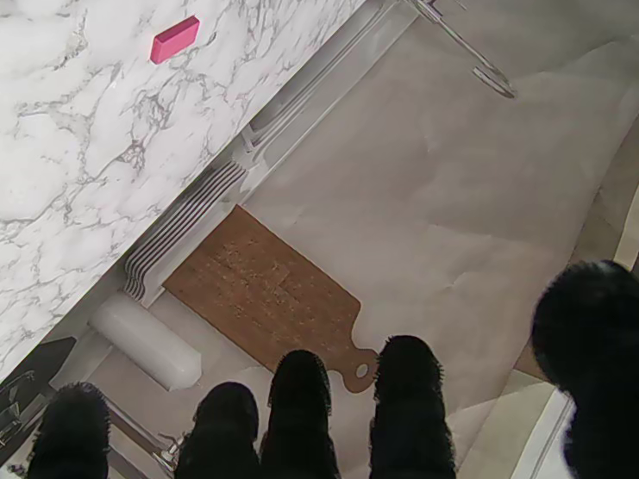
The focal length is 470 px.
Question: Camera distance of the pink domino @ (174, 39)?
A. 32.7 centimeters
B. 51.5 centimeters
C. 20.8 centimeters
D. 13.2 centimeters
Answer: A. 32.7 centimeters

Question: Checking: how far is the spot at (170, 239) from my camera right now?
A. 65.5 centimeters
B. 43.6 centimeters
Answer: A. 65.5 centimeters

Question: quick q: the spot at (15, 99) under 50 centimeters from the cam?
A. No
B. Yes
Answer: B. Yes

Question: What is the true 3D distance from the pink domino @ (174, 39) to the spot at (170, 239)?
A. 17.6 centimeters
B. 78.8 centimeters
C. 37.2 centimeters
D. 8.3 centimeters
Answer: C. 37.2 centimeters

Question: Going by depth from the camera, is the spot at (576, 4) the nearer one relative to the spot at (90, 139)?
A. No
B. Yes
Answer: A. No

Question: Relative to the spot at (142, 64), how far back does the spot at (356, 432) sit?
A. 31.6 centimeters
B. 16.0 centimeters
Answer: A. 31.6 centimeters

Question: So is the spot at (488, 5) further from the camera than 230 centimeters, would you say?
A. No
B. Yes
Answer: A. No

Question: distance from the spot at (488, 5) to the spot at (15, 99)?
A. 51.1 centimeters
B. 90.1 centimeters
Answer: B. 90.1 centimeters

